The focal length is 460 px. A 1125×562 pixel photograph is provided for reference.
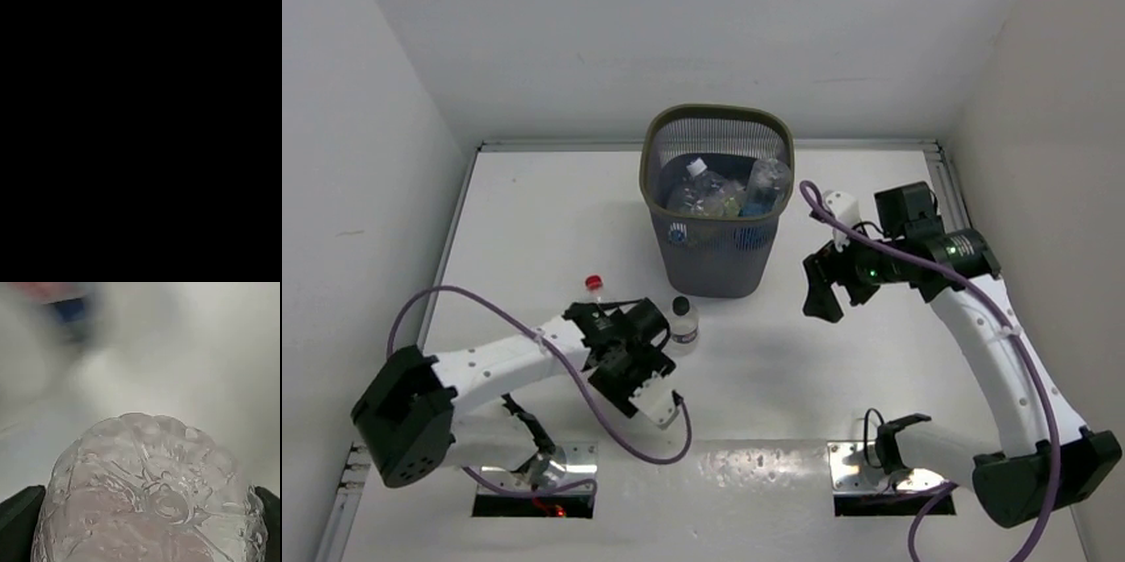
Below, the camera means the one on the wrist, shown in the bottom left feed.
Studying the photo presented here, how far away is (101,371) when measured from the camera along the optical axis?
271 millimetres

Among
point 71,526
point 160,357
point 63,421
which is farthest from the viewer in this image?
point 63,421

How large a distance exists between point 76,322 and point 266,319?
0.292 feet

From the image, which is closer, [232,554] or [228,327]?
[232,554]

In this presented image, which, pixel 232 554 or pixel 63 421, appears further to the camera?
pixel 63 421

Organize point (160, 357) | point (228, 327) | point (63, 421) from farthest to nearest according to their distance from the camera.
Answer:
point (63, 421) → point (160, 357) → point (228, 327)

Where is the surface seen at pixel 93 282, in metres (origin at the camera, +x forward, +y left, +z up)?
(0.227, 0.022, 0.068)

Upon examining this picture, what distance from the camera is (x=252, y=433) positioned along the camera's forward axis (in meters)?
0.258

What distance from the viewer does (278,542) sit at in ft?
0.330

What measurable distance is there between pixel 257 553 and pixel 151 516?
1.12 inches

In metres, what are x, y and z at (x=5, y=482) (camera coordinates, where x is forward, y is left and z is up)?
(0.374, 0.109, -0.049)

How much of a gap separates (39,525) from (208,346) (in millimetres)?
140

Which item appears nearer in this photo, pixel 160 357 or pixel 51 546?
pixel 51 546

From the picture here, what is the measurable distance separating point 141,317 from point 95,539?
0.517 ft

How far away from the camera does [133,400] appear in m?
0.275

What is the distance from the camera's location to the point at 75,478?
0.116 m

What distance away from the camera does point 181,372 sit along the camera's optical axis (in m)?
0.251

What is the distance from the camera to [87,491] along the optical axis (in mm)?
113

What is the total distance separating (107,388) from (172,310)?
68 millimetres

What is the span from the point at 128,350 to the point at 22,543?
0.154 m

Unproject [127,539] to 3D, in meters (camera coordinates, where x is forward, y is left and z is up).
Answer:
(0.106, 0.003, -0.027)

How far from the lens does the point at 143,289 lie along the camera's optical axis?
0.754ft

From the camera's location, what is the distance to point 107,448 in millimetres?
123
